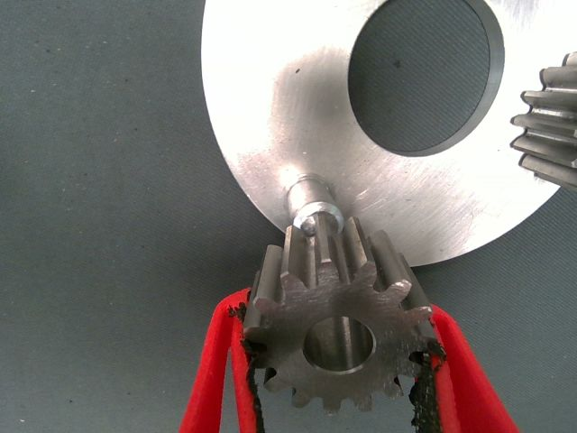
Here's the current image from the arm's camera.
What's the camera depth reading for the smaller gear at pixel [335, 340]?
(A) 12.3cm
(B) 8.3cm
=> (B) 8.3cm
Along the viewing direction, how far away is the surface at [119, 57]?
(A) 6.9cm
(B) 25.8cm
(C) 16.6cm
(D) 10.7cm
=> (D) 10.7cm
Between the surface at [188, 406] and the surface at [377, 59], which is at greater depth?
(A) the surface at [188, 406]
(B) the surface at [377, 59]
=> (B) the surface at [377, 59]
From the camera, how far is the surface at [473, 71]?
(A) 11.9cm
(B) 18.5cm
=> (A) 11.9cm
